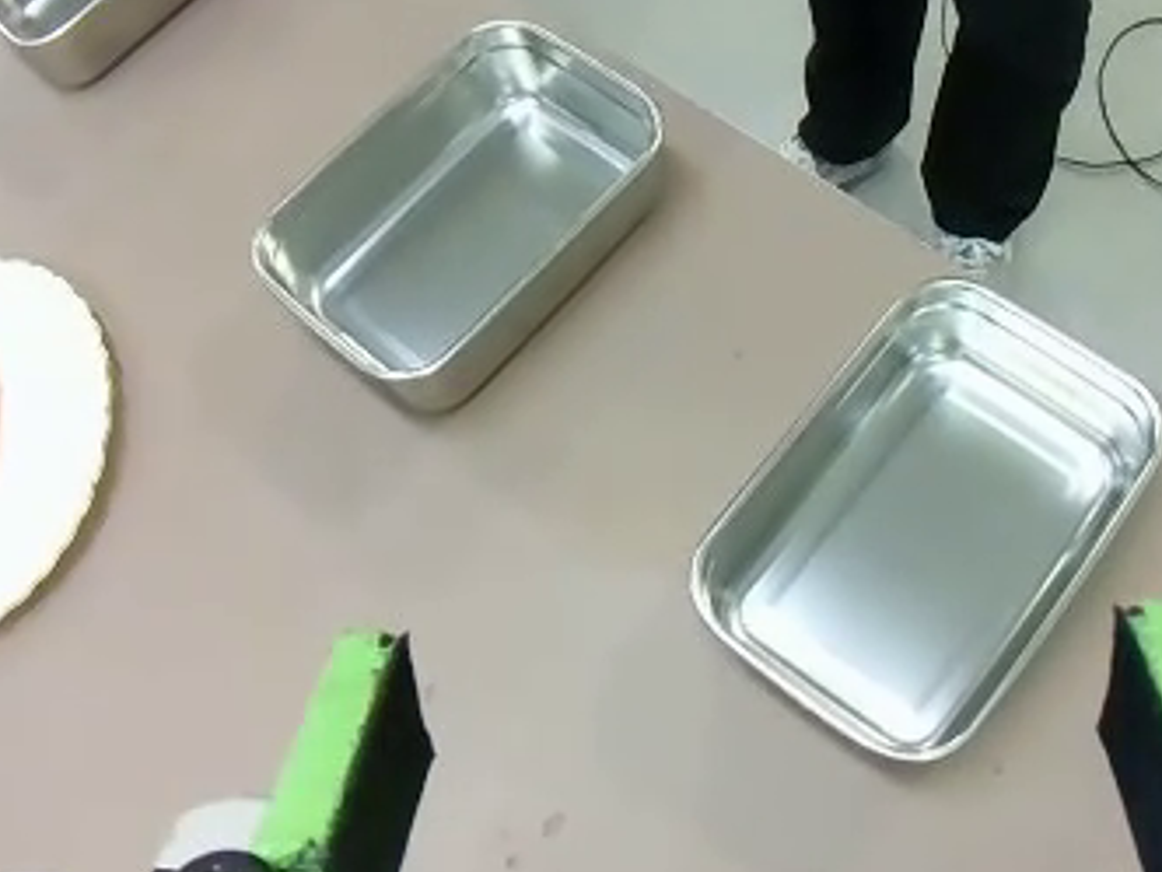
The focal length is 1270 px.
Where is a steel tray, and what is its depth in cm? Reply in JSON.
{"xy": [911, 541], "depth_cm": 53.9}
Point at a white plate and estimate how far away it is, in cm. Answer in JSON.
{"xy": [33, 320], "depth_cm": 62.0}
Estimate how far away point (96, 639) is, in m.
0.54
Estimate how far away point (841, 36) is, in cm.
145.2
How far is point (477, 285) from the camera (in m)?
0.62
